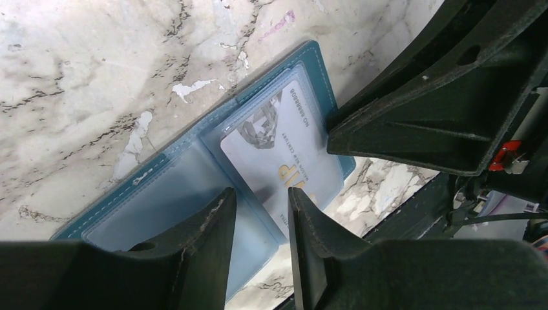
[request] More than 78 millimeters between the camera and the silver-grey credit card at pixel <285, 152>?
[reply] yep
[request] What's the camera depth reading for pixel <76, 96> (millimeters)? Number only.
[reply] 106
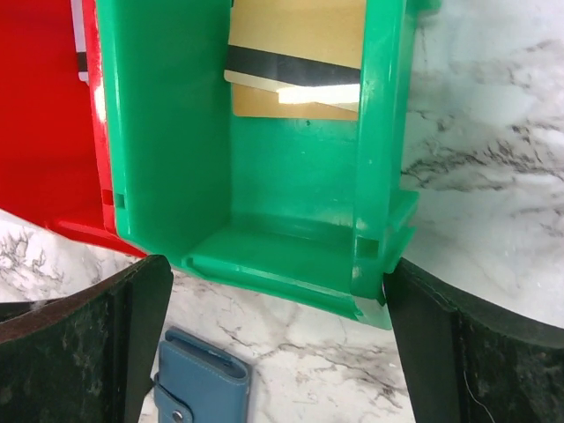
[request] More than 100 millimeters between the camera and the gold credit card at pixel <292, 36>?
[reply] yep
[request] What's the camera depth reading for the green bin at pixel <169, 132> (millimeters)? Number only.
[reply] 176
